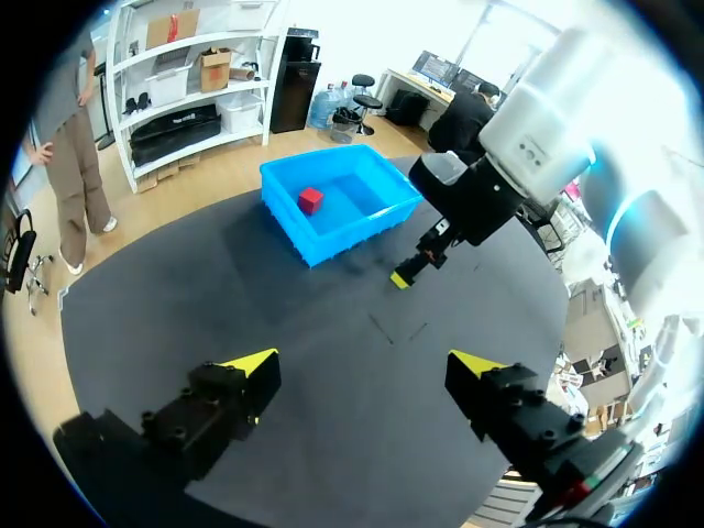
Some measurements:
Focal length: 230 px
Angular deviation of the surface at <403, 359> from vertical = 90°
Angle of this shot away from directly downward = 36°
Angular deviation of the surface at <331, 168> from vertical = 5°
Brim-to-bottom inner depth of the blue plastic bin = 68 mm
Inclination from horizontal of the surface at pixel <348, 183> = 3°
